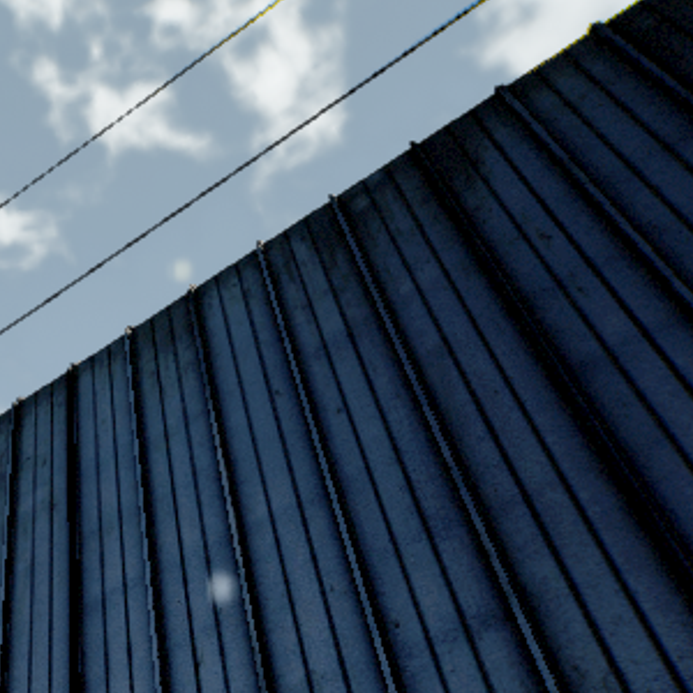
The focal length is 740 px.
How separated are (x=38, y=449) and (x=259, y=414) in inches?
190

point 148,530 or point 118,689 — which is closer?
point 118,689

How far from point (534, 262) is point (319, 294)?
10.1 ft

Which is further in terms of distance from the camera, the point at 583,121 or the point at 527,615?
the point at 583,121

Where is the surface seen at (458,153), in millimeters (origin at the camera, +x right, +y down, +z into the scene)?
(1519, -2806, 11785)

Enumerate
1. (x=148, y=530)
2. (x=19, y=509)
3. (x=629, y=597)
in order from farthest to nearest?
(x=19, y=509) > (x=148, y=530) > (x=629, y=597)

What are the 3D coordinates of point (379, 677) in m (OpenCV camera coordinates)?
(0.31, 3.48, 7.69)

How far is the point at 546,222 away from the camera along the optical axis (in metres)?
10.3

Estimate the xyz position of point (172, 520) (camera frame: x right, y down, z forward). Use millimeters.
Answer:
(-2515, 2507, 10155)

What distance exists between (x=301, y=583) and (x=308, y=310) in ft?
14.0

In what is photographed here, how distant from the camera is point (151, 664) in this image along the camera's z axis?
8.93 m

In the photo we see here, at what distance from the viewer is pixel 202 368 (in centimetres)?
1153

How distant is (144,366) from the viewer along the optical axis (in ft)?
40.8

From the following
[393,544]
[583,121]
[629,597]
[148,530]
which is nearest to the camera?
[629,597]

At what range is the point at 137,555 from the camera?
10072 millimetres

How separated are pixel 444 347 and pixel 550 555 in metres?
3.03

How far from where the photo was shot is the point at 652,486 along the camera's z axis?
7.76 metres

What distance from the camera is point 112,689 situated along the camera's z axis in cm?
895

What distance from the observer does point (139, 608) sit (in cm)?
951

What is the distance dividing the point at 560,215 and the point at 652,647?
5.38 m

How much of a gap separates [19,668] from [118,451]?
3.62m

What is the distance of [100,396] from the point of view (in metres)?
12.6

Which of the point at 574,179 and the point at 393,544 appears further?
the point at 574,179
